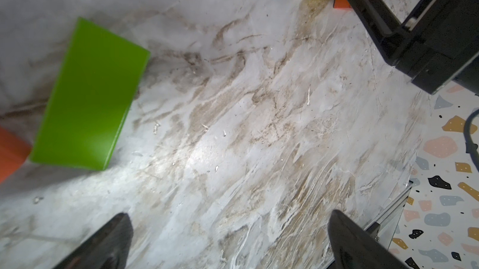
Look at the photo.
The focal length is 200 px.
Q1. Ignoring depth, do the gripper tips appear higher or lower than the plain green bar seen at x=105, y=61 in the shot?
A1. In the shot, the gripper tips appear lower than the plain green bar seen at x=105, y=61.

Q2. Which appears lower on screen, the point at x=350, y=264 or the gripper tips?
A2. In the picture, the point at x=350, y=264 appears lower than the gripper tips.

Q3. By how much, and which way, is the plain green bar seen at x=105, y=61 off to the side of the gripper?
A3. About 5.3 centimeters left, I think.

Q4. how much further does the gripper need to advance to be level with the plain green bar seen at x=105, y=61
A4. 2.2 centimeters ahead.

